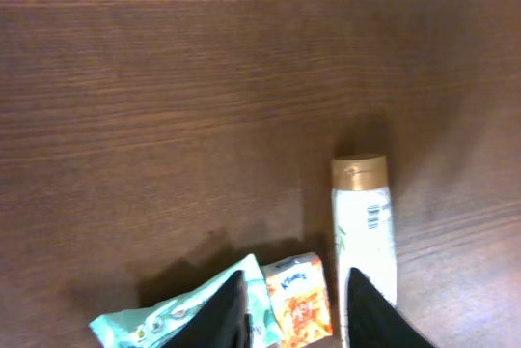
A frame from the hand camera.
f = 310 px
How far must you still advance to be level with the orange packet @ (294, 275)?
About 0.132 m.
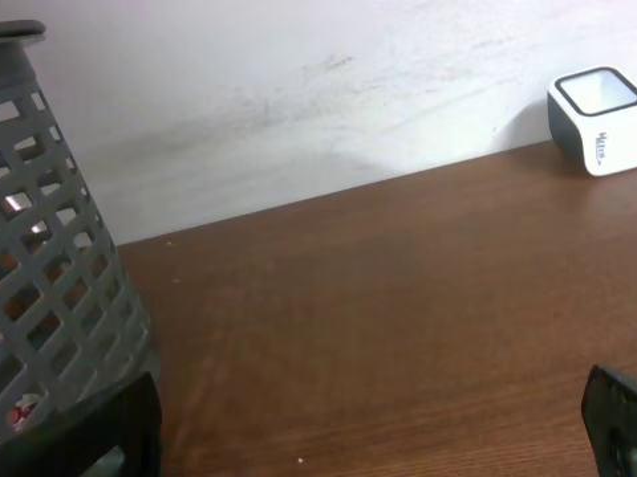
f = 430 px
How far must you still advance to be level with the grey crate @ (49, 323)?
About 0.151 m.
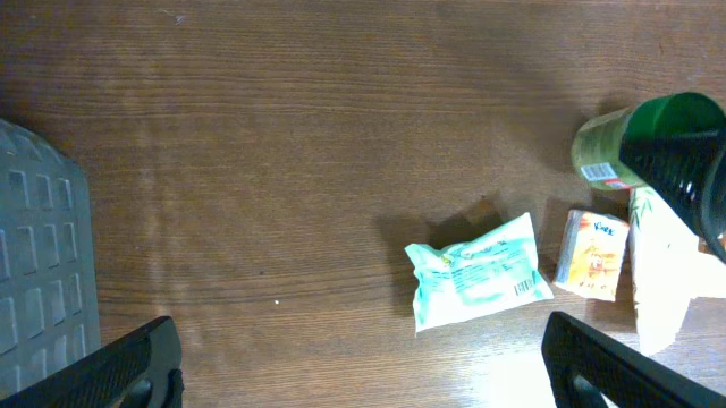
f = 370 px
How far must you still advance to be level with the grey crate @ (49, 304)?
About 0.109 m.
